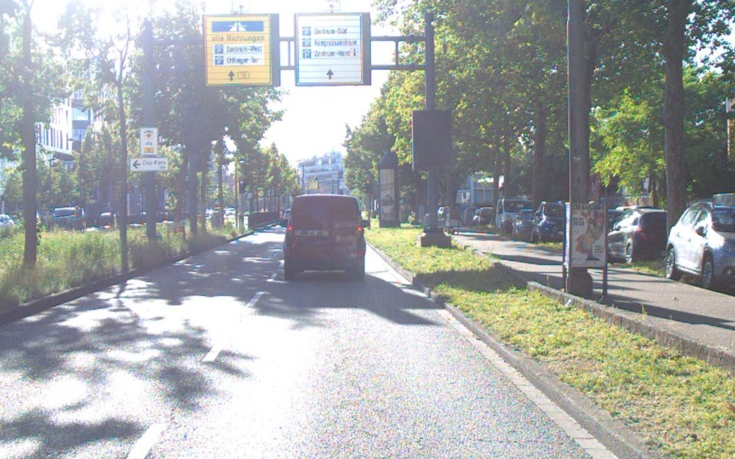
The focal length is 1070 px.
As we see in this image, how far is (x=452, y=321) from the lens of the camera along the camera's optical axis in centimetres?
1471

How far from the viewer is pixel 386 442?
7.13 meters

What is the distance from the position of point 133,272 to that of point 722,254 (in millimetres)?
12534

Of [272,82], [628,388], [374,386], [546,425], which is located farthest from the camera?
[272,82]

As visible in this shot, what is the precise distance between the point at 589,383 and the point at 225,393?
2.98m

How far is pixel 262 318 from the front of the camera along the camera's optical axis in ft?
49.7

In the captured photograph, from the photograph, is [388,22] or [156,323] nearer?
[156,323]

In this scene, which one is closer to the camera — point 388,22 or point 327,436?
point 327,436

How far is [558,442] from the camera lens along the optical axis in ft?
23.5

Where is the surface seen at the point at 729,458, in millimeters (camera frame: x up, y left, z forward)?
(-1230, -2042, 6074)

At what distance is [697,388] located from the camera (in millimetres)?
8316

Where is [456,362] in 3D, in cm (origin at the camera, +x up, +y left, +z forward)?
(-128, -89, 1077)

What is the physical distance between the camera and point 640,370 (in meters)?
9.13

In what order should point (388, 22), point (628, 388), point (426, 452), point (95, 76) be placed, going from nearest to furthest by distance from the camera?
1. point (426, 452)
2. point (628, 388)
3. point (95, 76)
4. point (388, 22)

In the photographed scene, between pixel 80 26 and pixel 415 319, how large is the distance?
16688 mm

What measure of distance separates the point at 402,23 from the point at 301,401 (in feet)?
139

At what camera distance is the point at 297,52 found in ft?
115

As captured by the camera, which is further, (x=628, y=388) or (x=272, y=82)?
(x=272, y=82)

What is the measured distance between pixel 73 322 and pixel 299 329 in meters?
3.22

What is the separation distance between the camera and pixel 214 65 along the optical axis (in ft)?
115

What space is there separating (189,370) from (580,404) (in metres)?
3.90

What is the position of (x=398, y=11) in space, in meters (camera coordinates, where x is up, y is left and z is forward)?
(8.95, -1.31, 45.77)

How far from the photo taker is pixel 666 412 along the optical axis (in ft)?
24.5
